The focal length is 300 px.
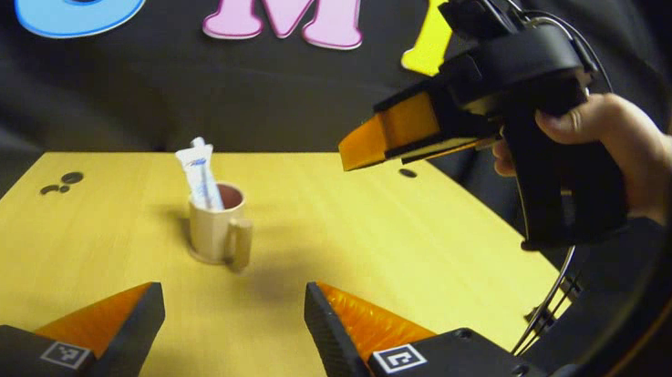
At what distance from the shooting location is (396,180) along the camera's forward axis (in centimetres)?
76.9

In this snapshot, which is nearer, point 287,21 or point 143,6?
point 143,6

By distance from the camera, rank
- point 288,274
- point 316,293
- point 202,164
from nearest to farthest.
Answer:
point 316,293, point 202,164, point 288,274

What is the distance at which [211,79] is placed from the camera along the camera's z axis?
0.523 metres

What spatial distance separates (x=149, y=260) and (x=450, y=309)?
453mm

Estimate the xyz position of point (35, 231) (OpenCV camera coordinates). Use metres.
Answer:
(-0.458, 0.101, 0.273)

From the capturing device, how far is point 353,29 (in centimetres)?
57.7

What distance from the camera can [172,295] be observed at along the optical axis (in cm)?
30.5

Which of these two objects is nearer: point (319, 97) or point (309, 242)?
point (309, 242)

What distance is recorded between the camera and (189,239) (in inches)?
15.74

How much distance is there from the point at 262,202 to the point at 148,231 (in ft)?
0.726

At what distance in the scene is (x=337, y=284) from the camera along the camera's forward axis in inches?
15.98

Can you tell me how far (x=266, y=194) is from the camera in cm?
56.9

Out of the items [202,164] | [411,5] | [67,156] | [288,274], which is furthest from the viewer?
[411,5]

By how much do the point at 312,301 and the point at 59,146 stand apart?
0.712 m

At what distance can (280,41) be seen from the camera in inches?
20.89

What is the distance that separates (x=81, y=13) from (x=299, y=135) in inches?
23.24

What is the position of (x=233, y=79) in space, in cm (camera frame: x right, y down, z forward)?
(-20.5, -26.2, 54.6)

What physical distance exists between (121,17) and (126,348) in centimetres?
58.2

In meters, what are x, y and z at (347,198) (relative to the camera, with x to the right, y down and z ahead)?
(0.027, 0.026, 0.635)

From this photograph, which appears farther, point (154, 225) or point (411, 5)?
point (411, 5)

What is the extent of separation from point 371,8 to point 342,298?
2.231ft

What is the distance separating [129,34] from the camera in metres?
0.369
